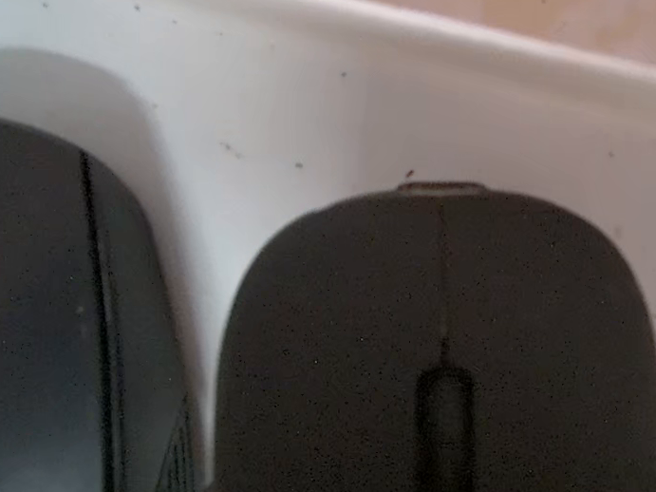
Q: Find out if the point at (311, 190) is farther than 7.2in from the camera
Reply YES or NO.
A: NO
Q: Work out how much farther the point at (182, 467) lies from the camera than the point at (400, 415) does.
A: 1.8in
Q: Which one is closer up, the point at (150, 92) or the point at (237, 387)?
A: The point at (237, 387)
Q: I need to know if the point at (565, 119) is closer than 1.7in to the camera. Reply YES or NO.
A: NO
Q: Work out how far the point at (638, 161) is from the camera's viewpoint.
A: 3.6in
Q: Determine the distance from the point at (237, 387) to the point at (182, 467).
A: 1.8in
